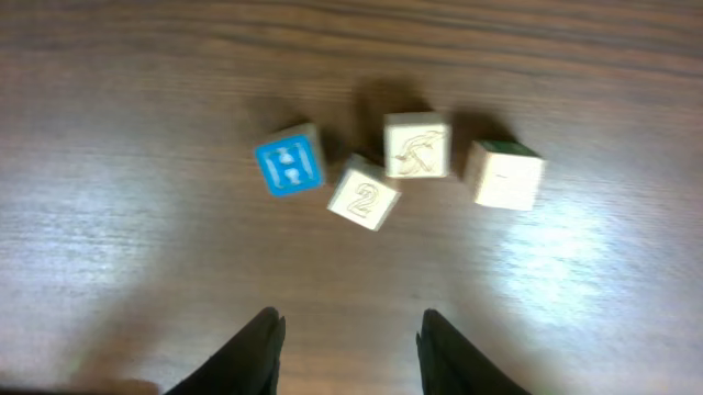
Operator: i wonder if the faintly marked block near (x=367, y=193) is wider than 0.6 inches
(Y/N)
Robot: Y
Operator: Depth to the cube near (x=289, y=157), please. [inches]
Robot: 7.5 inches
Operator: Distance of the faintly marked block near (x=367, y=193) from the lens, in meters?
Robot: 0.210 meters
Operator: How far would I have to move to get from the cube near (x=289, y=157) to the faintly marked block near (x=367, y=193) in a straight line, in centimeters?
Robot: 5.1 centimeters
